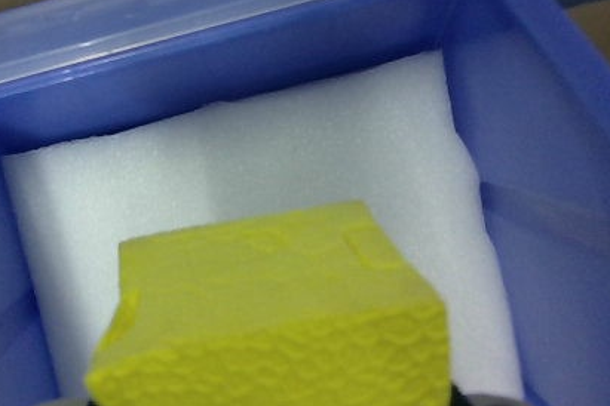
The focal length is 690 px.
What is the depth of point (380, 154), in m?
0.28
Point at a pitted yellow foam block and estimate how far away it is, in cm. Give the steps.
Position in the image: (270, 341)
Edges: (106, 335), (445, 335)
Size in pixels = 445 - 106 = 339 px
Real size ≈ 6.1 cm
Distance = focal length · real size / size in pixels = 690 · 6.1 / 339 = 12.4 cm
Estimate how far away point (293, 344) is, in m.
0.12
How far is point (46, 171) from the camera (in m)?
0.28
